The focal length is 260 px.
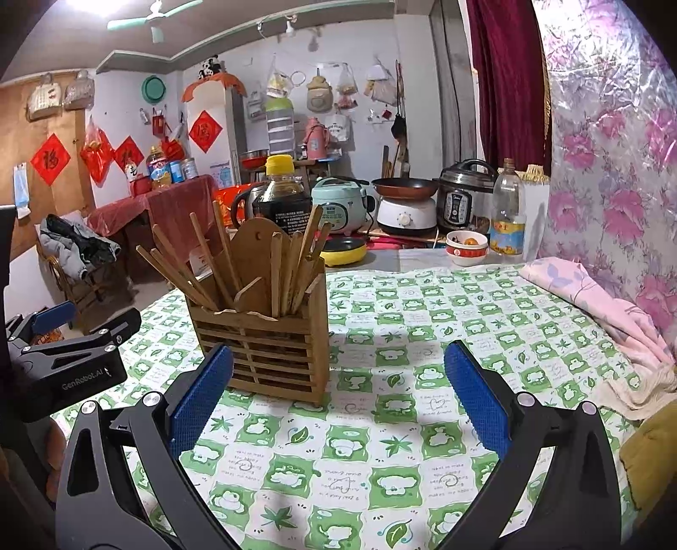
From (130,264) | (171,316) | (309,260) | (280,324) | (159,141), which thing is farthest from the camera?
(159,141)

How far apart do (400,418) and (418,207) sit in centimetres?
75.5

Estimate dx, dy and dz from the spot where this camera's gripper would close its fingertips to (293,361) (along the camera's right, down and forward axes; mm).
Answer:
(-47, 56, 122)

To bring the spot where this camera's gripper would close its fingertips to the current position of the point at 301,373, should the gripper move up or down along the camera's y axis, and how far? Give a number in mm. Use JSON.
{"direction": "down", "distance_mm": 68}

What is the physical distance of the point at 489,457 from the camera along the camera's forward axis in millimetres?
166

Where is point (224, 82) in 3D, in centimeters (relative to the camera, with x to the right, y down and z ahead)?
(-108.1, -178.1, 181.4)

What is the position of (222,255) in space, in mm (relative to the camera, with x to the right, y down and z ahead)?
(-139, -18, 289)

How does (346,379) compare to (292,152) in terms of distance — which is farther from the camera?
(292,152)

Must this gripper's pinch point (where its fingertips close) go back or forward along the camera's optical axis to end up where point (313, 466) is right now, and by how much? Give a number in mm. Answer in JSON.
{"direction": "forward", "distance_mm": 60}

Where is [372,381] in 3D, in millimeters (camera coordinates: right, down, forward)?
(41, 135, 295)

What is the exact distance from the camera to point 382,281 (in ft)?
1.866

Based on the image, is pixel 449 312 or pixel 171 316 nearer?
pixel 449 312

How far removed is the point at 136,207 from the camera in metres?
1.277

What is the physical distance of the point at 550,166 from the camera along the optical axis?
476 mm

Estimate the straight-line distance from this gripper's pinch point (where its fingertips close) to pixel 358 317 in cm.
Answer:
30.4

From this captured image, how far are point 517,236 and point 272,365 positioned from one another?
2.240 feet

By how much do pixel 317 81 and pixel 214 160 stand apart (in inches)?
49.13

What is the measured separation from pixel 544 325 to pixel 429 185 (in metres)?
0.714

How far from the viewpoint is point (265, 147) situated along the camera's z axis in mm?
2378

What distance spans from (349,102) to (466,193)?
1.858 m

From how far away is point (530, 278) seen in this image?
1.573 ft

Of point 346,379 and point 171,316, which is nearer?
point 346,379

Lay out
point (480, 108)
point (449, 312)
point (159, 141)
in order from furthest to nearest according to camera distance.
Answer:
point (159, 141) → point (480, 108) → point (449, 312)

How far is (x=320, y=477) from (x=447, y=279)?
1.583 ft

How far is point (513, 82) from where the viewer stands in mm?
563

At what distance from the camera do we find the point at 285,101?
1.864 metres

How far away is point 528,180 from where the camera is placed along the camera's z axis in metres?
0.669
